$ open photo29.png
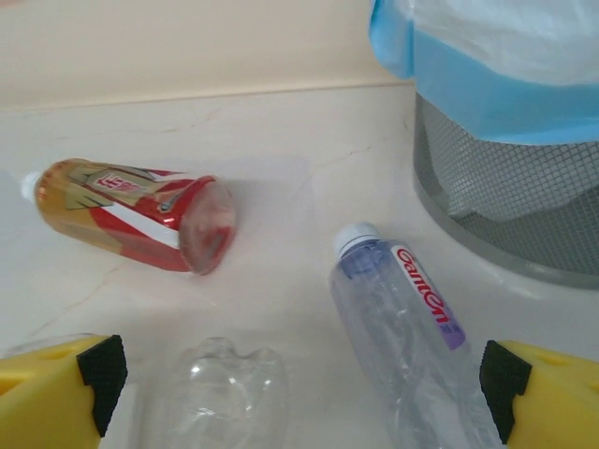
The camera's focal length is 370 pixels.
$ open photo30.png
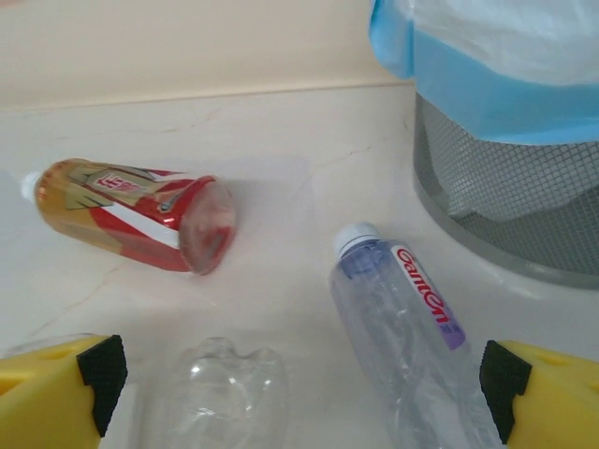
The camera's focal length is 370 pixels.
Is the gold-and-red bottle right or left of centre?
Left.
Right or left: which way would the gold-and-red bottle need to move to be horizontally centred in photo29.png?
Right.
